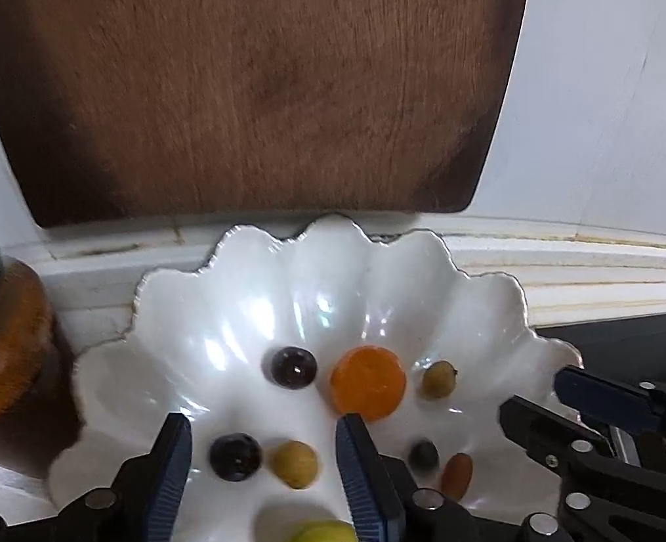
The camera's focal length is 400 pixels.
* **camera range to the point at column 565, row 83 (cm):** 21.6
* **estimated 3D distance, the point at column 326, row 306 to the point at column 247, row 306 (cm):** 5.3
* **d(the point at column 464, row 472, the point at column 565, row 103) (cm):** 24.4
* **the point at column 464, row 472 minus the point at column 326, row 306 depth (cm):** -6.6
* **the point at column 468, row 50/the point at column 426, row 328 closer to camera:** point at column 468, row 50
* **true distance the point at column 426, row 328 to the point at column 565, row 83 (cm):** 19.6
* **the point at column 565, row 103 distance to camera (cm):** 22.7
